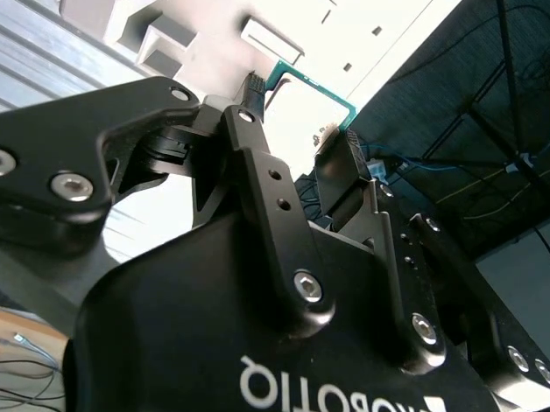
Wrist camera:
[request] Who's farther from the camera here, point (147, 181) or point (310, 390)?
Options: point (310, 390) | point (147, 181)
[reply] point (147, 181)
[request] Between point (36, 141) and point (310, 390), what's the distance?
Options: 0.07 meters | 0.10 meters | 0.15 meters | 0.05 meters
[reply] 0.07 meters
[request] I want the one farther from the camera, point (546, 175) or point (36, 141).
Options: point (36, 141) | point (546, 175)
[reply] point (546, 175)
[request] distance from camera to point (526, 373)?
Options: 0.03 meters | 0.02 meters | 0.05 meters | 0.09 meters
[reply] 0.09 meters
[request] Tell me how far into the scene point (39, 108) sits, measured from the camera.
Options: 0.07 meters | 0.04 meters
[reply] 0.07 meters
